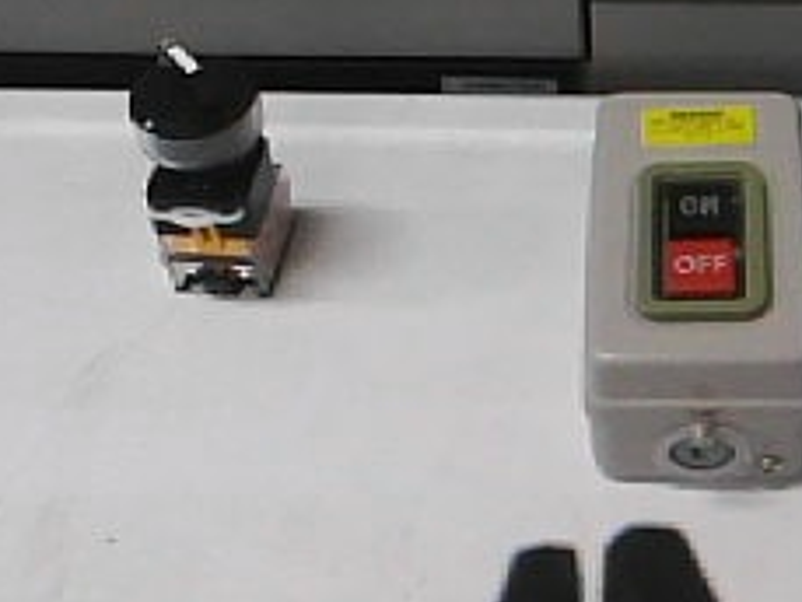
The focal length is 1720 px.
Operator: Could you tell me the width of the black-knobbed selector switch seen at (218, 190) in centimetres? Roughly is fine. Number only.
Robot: 3
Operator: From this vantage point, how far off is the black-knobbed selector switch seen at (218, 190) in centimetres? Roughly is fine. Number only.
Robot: 47
